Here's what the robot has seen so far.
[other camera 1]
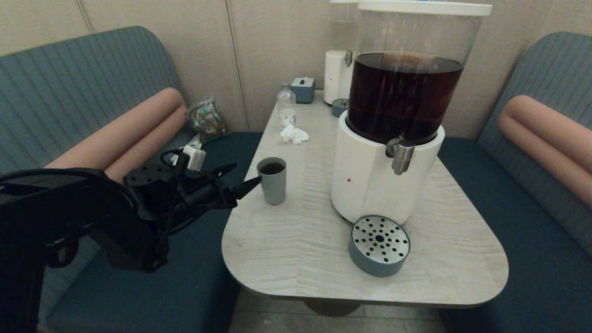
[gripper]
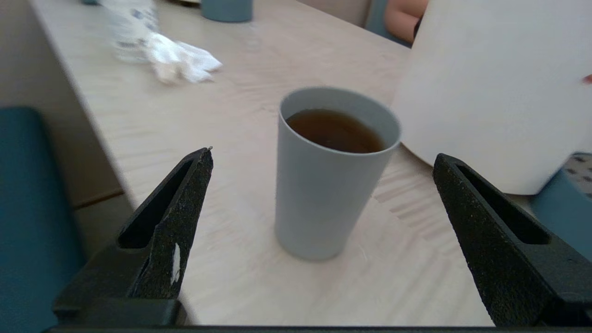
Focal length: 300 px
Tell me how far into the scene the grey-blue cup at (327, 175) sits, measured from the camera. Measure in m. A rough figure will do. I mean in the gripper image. It's 0.18 m away.
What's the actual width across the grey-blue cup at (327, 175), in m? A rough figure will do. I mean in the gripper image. Somewhere near 0.07 m.
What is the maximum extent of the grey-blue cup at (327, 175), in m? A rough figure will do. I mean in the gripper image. That's around 0.13 m.
